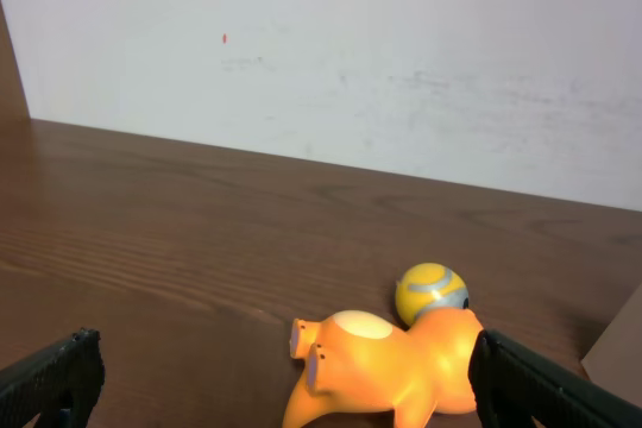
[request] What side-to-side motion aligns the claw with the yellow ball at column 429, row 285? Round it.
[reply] 5 inches right.
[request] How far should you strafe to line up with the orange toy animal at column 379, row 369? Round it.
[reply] 2 inches right.
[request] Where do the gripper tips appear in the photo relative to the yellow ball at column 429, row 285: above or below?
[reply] Below.
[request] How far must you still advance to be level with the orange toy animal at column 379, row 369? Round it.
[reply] About 3 inches.
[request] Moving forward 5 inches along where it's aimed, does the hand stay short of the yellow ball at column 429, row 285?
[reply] Yep.
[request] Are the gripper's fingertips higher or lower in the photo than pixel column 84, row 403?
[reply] Higher.
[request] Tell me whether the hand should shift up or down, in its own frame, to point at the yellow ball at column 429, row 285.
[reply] Down.
